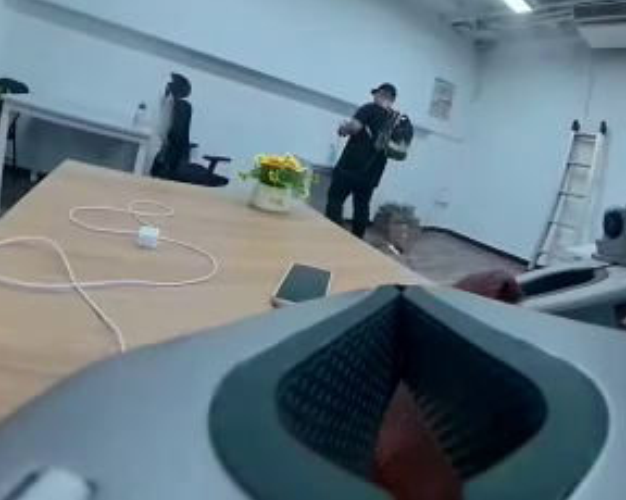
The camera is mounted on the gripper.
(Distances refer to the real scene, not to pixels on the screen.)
Compute the norm of the vector from pixel (511,211) to pixel (96,135).
About 458 cm.
From the viewpoint of this shot, is pixel (511,211) under 740 cm away?
Yes.
Roughly how far is pixel (188,146) from pixel (487,181) in the actual scene?
About 366 cm.
Compare pixel (198,81) with pixel (385,244): which one is closer to the camera?
Pixel (198,81).
What's the distance from my viewpoint to pixel (487,181)?
About 397 cm.
From where the camera sits, does pixel (96,135) lie nearer than pixel (596,303)?
No.
